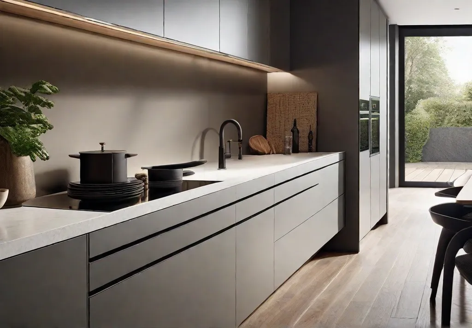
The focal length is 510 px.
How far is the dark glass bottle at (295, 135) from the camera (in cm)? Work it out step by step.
Opposite edges: (294, 118), (296, 153)
Physical size ≈ 30.8 cm
Apparent size = sqrt((296 - 294)^2 + (153 - 118)^2) = 35 px
Depth = focal length * physical size / apparent size = 510 * 30.8 / 35 = 448.8 cm
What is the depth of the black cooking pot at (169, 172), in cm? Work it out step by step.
Opposite edges: (141, 168), (206, 160)
Physical size ≈ 29.5 cm
Apparent size = sqrt((206 - 141)^2 + (168 - 160)^2) = 65 px
Depth = focal length * physical size / apparent size = 510 * 29.5 / 65 = 231.5 cm
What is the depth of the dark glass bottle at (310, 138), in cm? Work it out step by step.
Opposite edges: (310, 125), (310, 152)
Physical size ≈ 24.0 cm
Apparent size = 152 - 125 = 27 px
Depth = focal length * physical size / apparent size = 510 * 24.0 / 27 = 453.3 cm
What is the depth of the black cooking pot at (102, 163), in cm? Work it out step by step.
Opposite edges: (68, 155), (136, 155)
Physical size ≈ 26.9 cm
Apparent size = 136 - 68 = 68 px
Depth = focal length * physical size / apparent size = 510 * 26.9 / 68 = 201.8 cm
